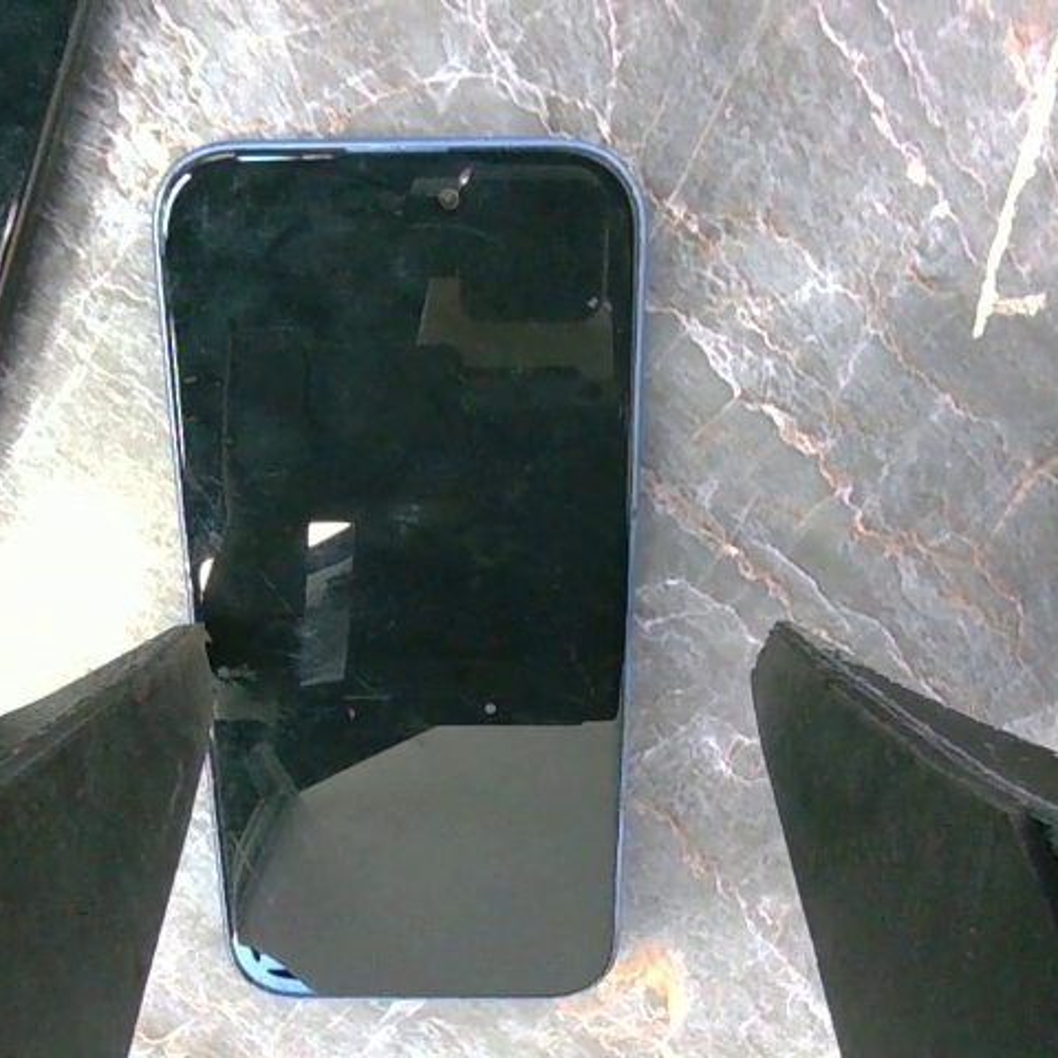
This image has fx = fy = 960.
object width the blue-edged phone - 2.8 inches.
